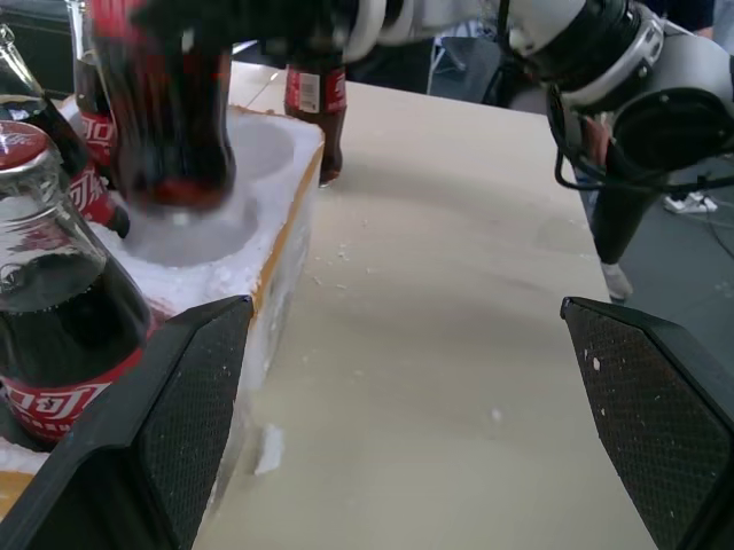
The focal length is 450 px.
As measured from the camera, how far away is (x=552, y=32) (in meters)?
0.26

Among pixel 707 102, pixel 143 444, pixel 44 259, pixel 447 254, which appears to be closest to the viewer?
pixel 143 444

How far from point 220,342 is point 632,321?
74mm

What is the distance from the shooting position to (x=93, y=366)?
0.14 meters

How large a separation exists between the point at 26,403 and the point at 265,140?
0.21 metres

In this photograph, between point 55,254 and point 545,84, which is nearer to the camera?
point 55,254

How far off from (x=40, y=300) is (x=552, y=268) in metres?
0.37

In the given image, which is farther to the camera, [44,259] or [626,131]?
[626,131]

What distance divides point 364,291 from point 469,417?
0.12m

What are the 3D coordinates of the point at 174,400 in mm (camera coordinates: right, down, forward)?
(-27, 18, 65)

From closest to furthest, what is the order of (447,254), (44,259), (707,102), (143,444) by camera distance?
(143,444) → (44,259) → (707,102) → (447,254)

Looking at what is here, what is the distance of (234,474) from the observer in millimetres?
233

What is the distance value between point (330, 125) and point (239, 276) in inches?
9.56

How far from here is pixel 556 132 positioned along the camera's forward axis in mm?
327

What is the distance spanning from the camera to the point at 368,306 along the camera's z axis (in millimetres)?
333

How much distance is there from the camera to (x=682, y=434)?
0.212 feet

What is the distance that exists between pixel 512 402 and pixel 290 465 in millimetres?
142

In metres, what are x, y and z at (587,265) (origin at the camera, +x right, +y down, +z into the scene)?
(0.197, -0.011, 0.400)

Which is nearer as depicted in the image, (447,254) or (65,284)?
(65,284)

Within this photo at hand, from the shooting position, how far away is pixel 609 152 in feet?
1.01

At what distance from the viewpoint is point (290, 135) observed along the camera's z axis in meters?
0.30

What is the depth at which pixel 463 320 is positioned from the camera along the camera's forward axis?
334mm

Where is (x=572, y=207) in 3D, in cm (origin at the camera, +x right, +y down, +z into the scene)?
(21.6, -7.2, 47.1)
